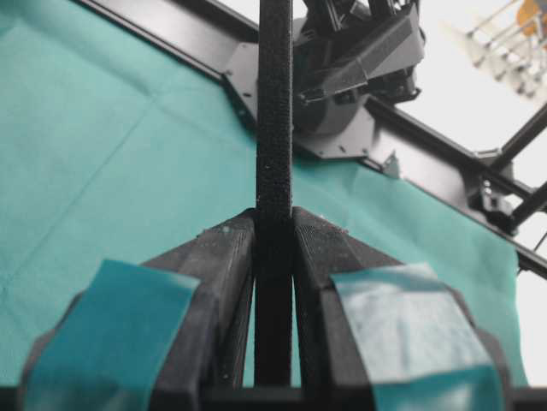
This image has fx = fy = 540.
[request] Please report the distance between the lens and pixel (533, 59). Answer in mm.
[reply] It's roughly 3302 millimeters from the lens.
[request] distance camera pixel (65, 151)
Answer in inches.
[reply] Depth: 18.5 inches.
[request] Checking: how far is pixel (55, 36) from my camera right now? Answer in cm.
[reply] I'd say 56.8 centimeters.
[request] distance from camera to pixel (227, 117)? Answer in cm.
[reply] About 61.3 centimeters from the camera.
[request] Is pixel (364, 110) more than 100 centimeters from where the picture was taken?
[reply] no
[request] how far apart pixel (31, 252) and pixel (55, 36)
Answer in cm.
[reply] About 27.8 centimeters.
